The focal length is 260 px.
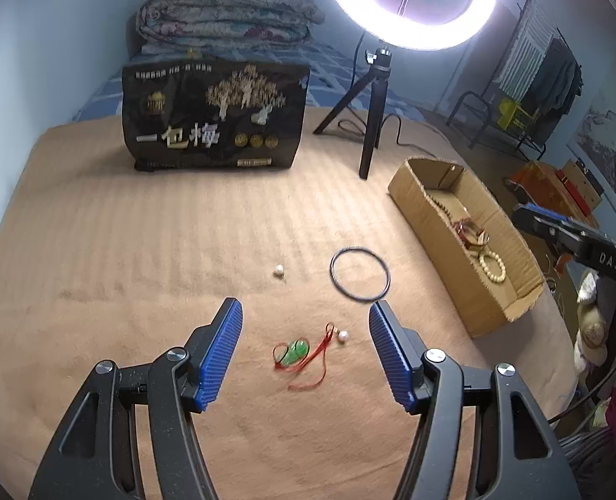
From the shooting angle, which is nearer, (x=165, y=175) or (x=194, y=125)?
(x=194, y=125)

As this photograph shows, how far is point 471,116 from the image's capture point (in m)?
1.829

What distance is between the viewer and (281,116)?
0.950 feet

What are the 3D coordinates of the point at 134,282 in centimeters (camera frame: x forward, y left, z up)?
(20.9, 16.7, -3.3)

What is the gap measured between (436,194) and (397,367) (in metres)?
0.398

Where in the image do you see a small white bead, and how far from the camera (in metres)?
[343,337], 0.229 metres

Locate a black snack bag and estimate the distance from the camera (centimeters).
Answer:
[214, 129], 28.1 centimeters

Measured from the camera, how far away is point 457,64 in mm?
1405

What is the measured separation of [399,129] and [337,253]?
433 millimetres

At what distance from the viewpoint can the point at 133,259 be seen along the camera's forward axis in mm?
221

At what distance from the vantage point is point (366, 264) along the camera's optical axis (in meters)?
0.287

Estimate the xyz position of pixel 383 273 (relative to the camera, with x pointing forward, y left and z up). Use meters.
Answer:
(0.284, -0.085, -0.027)

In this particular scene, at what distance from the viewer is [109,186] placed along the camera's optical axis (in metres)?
0.260

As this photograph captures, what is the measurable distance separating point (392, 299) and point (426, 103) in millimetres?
2125

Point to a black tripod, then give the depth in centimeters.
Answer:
(376, 99), 32.5 centimeters

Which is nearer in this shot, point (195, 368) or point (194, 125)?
point (195, 368)

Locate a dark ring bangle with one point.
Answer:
[360,272]

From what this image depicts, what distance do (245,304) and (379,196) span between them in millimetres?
247

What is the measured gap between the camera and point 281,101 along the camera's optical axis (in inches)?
10.92

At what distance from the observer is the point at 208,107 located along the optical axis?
25.9 cm

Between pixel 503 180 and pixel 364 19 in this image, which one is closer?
pixel 364 19

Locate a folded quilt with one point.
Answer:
(227, 19)
